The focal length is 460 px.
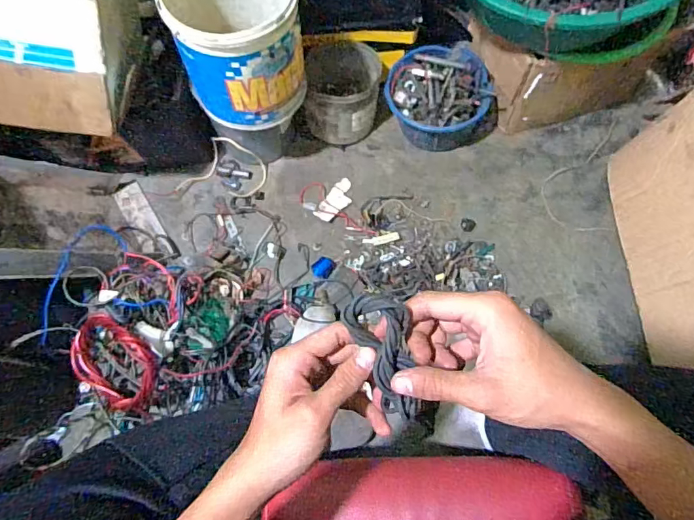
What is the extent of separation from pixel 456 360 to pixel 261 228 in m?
0.61

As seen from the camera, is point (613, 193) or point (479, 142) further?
point (479, 142)

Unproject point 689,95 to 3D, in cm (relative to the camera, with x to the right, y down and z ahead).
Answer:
(51.3, -24.6, 67.9)

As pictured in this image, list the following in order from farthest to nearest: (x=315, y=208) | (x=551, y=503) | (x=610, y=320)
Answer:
(x=315, y=208) → (x=610, y=320) → (x=551, y=503)

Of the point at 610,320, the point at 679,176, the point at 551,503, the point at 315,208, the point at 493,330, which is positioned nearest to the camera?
the point at 493,330

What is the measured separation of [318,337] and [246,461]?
92mm

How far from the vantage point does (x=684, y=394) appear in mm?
433

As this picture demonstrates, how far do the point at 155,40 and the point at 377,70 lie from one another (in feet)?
1.27

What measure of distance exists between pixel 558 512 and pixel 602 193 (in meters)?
0.58

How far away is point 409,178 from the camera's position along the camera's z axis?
885 mm

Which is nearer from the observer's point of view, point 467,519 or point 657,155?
point 467,519

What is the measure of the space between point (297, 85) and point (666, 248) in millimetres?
602

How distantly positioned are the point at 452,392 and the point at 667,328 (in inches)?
20.78

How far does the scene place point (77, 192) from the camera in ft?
2.80

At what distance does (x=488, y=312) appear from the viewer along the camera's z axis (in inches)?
11.44

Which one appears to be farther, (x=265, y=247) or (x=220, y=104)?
(x=265, y=247)

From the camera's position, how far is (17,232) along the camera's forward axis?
0.73 meters

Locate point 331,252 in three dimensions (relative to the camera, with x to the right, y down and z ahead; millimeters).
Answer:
(-28, -14, 848)

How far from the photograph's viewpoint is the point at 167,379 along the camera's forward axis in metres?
0.74

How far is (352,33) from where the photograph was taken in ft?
2.71

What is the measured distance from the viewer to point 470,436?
0.64 m

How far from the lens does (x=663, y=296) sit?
0.65 m

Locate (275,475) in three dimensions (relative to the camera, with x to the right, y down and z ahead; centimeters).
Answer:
(-4.6, 14.0, 30.2)
